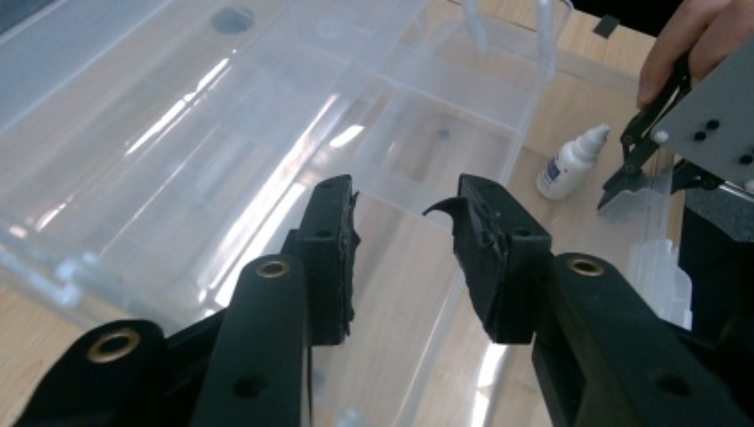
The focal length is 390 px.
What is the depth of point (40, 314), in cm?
28.0
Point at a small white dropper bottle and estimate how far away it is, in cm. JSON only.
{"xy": [569, 164], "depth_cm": 31.1}
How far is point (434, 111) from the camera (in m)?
0.399
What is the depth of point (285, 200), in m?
0.337
